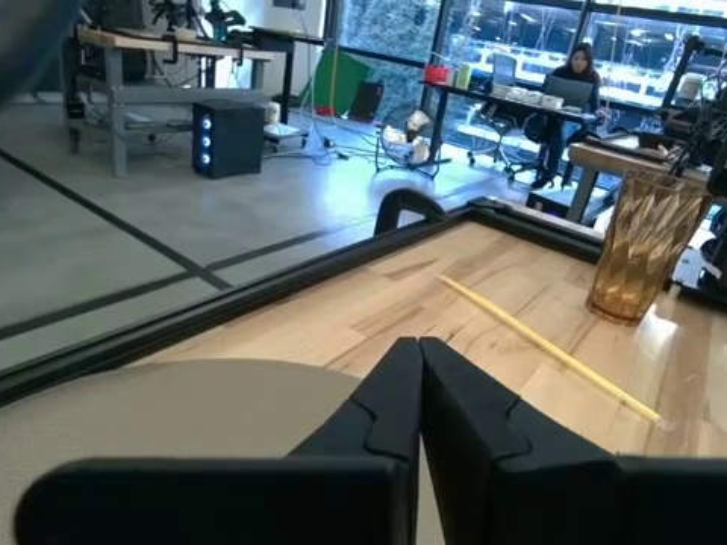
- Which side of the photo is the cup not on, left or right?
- left
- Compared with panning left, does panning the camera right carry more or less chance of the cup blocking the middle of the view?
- more
